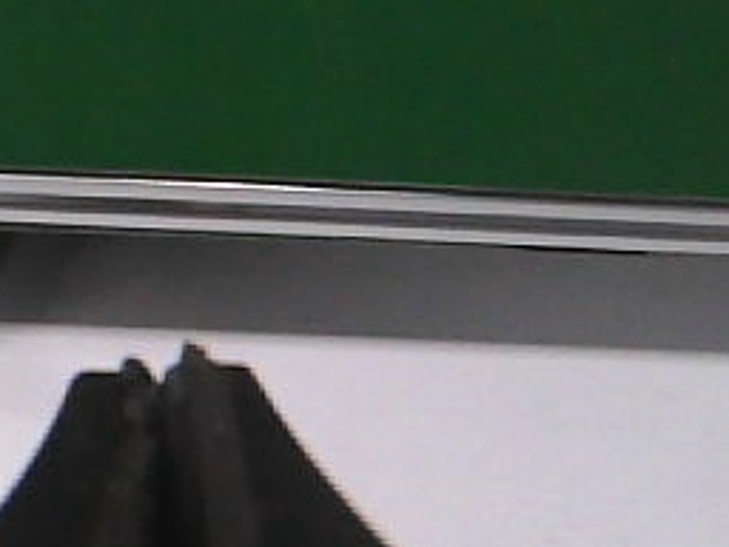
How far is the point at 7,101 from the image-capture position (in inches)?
13.56

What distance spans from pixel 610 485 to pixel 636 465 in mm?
10

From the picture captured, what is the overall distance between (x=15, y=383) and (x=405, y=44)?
0.466ft

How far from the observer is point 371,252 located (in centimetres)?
43.0

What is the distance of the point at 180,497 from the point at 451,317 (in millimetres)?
320

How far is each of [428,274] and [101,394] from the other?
31.9 cm

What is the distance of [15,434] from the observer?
0.372m

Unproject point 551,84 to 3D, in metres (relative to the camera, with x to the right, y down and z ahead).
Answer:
(0.050, -0.051, 0.384)

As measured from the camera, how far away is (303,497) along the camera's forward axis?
9.3 centimetres

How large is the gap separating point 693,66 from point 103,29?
16.1cm

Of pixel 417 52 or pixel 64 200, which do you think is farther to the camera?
pixel 417 52

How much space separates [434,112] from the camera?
0.371 meters

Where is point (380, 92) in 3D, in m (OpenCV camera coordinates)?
(0.004, -0.048, 0.371)

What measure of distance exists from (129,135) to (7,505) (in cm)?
26.0

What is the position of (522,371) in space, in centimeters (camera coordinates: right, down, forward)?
(4.4, 2.8, 41.7)

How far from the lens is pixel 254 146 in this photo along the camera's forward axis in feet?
1.157

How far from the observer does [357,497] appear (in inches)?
15.15

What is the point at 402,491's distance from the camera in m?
0.388

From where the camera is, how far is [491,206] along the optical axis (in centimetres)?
36.1

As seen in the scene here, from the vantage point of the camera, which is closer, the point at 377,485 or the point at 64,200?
the point at 64,200
